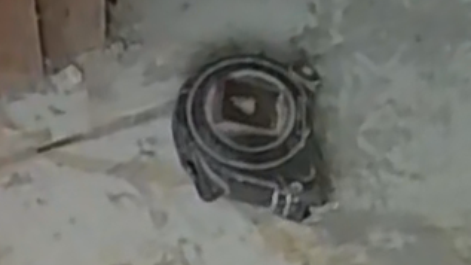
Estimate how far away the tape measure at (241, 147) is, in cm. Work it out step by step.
Edge pixels: (253, 54), (254, 207)
Physical size ~ 7.4 cm
Apparent size = sqrt((254 - 253)**2 + (207 - 54)**2) = 153 px
Focal length ~ 950 px
Depth = focal length * physical size / apparent size = 950 * 7.4 / 153 = 45.9 cm
